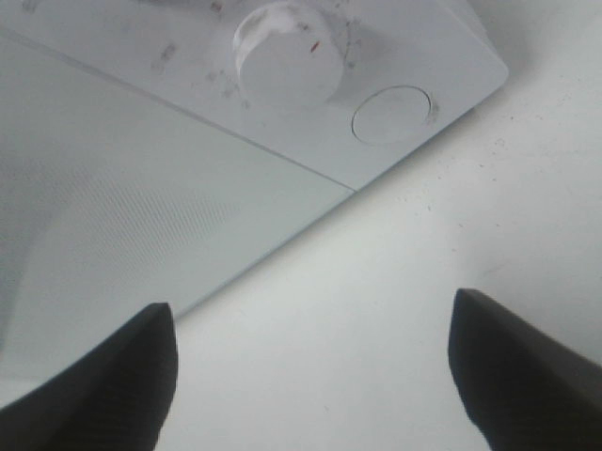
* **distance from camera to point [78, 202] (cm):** 22.9
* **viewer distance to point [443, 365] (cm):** 19.7
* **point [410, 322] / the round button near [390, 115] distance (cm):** 9.4
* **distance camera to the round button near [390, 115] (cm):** 20.8
